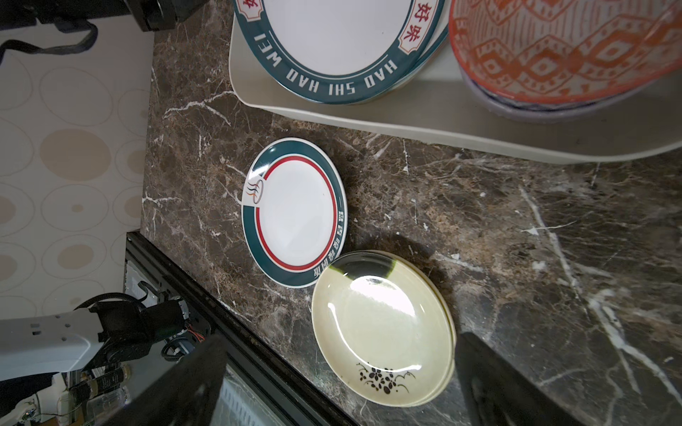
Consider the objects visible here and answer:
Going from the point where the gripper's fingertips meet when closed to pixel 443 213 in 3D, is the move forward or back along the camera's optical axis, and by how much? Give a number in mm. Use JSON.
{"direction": "forward", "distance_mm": 136}

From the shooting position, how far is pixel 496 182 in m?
0.21

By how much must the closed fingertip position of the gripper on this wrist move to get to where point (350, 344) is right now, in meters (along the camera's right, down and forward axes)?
(0.012, 0.098, 0.188)

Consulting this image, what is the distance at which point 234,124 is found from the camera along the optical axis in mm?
386

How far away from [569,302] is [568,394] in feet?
0.23

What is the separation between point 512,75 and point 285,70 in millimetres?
193

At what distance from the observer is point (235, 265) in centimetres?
40.1

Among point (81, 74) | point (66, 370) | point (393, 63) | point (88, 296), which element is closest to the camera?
point (393, 63)

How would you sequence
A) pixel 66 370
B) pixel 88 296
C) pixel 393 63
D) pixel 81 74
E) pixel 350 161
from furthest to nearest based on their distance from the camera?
pixel 88 296
pixel 81 74
pixel 66 370
pixel 350 161
pixel 393 63

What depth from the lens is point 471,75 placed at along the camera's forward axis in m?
0.14

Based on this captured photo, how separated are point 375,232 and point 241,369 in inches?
13.31

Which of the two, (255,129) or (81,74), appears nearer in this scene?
(255,129)

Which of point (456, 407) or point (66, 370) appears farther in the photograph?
point (66, 370)

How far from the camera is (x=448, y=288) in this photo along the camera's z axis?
232 mm

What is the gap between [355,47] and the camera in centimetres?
22.2

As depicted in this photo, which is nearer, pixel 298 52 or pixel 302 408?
pixel 298 52

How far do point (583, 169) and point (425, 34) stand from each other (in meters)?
0.16

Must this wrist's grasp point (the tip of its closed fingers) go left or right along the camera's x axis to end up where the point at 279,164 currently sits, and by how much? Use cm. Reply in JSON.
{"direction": "left", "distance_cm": 8.3}

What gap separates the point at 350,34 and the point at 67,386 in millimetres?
964

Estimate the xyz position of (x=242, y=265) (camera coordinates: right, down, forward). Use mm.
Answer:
(-161, 84, 392)

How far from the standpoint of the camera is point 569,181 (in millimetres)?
183

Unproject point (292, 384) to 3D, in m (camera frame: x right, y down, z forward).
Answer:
(-0.071, 0.237, 0.348)

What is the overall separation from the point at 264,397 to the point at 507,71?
18.88 inches

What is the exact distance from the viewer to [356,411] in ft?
0.96

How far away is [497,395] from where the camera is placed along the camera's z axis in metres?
0.07

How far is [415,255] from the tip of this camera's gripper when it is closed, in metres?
0.17

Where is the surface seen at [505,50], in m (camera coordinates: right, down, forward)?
(0.113, -0.103, 0.164)
